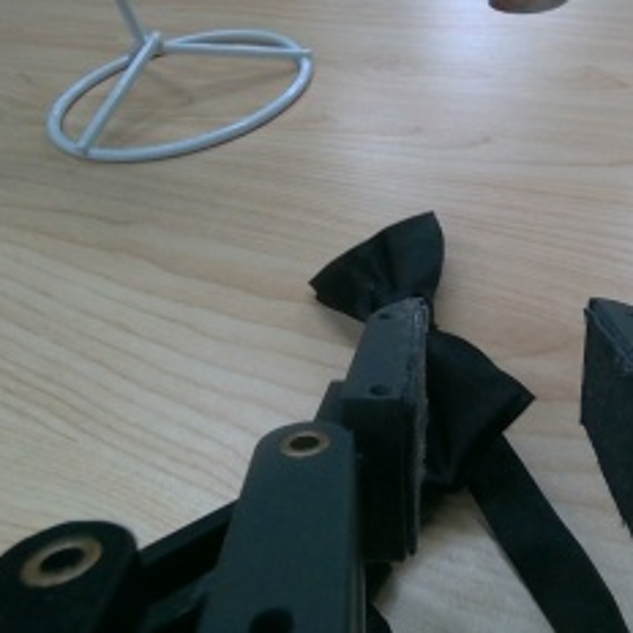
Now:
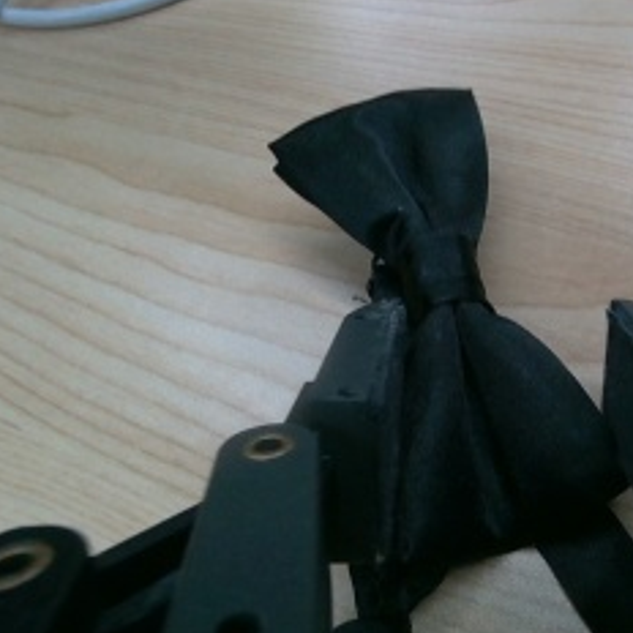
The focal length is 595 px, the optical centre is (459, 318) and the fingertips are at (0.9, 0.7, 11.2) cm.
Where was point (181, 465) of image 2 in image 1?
[198, 466]
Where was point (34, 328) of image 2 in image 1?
[93, 372]
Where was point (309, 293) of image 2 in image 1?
[302, 348]
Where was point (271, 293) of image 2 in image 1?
[274, 348]
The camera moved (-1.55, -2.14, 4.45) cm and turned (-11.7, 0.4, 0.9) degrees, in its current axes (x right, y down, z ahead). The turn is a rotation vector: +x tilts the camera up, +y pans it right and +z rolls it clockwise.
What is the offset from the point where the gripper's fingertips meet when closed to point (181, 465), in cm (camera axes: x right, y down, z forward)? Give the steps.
Same point in image 1: (198, 466)
Lens distortion: small
Without the rotation = (198, 466) rotated by (11.7, -0.4, -0.9) degrees = (202, 346)
Parallax in y = 346 − 465 = -119 px
Pixels from centre = 346 − 318 = 28 px
Depth = (focal length × move down − pixels from centre × move ahead) ÷ parallax = (595 × (-2.14) − 28 × 4.45) ÷ (-119) = (-1273.3 − 124.6) ÷ (-119) = -1397.9 ÷ (-119) = 11.7 cm
Right of the camera = (x − centre x) × depth ÷ focal length = (181 − 459) × 11.7 ÷ 595 = -5.5 cm
Down from the camera = (y − centre y) × depth ÷ focal length = (465 − 318) × 11.7 ÷ 595 = 2.9 cm
Offset = (right, down, depth) − fingertips = (-5.5, 2.9, 11.7) − (0.9, 0.7, 11.2) = (-6.4, 2.2, 0.5) cm
Between the fingers? no
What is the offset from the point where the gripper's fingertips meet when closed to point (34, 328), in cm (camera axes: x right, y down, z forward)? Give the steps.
Same point in image 1: (93, 372)
Lens distortion: small
Without the rotation = (93, 372) rotated by (11.7, -0.4, -0.9) degrees = (87, 256)
Parallax in y = 256 − 328 = -72 px
Pixels from centre = 256 − 318 = -62 px
Depth = (focal length × move down − pixels from centre × move ahead) ÷ parallax = (595 × (-2.14) − (-62) × 4.45) ÷ (-72) = (-1273.3 − (-275.9)) ÷ (-72) = -997.4 ÷ (-72) = 13.9 cm
Right of the camera = (x − centre x) × depth ÷ focal length = (34 − 459) × 13.9 ÷ 595 = -9.9 cm
Down from the camera = (y − centre y) × depth ÷ focal length = (328 − 318) × 13.9 ÷ 595 = 0.2 cm
Offset = (right, down, depth) − fingertips = (-9.9, 0.2, 13.9) − (0.9, 0.7, 11.2) = (-10.8, -0.5, 2.7) cm
Between the fingers? no
